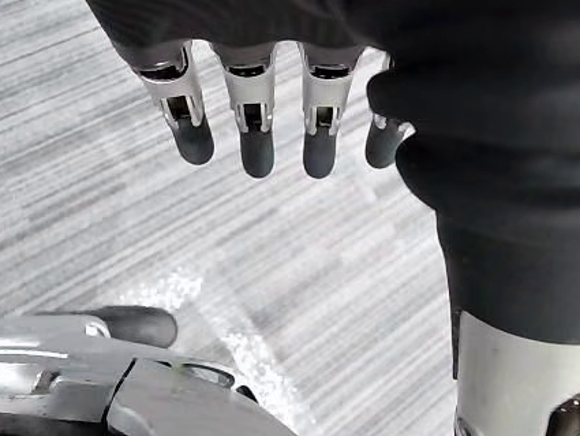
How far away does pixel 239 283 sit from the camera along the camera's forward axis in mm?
566

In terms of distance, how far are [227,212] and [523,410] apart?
1.698 ft

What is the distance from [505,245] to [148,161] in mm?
542

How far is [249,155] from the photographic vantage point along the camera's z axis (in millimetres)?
193

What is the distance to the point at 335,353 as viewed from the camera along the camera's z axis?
1.955 feet

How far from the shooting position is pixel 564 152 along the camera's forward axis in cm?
5.4

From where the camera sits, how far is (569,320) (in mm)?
65

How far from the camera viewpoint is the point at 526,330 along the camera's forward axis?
0.069m

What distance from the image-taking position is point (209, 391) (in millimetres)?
154

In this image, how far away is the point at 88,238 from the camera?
522 mm

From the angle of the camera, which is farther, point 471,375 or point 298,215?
point 298,215

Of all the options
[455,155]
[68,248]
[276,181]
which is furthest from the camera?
[276,181]

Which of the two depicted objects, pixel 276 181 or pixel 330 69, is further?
pixel 276 181

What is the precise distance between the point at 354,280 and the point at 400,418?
9.31 inches

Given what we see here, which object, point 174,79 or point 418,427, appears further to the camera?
point 418,427

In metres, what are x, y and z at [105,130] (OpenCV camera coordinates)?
(-0.232, -0.107, 0.547)

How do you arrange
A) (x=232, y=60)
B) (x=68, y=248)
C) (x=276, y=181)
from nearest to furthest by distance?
(x=232, y=60), (x=68, y=248), (x=276, y=181)

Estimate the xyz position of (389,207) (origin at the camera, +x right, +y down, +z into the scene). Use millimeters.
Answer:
(156, -16, 649)

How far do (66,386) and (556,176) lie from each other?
7.34 inches

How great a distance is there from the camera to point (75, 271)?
51.3cm

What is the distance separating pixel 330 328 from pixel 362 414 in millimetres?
147

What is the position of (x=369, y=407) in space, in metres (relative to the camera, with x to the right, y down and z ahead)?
(0.123, 0.294, 0.605)
